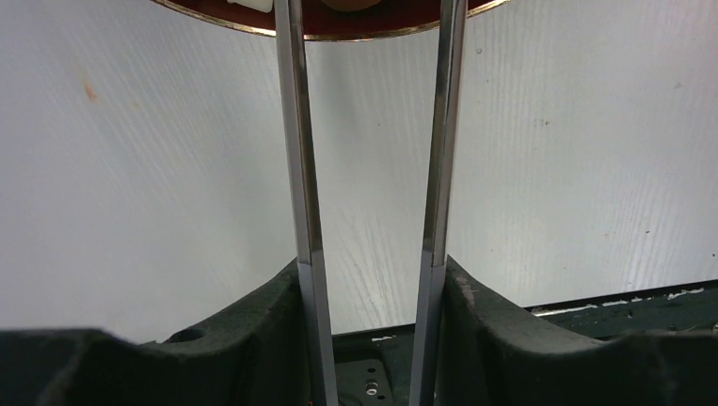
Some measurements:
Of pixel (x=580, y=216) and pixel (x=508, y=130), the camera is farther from pixel (x=580, y=216).
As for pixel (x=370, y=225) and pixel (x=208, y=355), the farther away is pixel (x=370, y=225).
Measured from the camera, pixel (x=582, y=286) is 27.2 cm away.
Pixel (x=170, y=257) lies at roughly 25.7 cm from the camera.
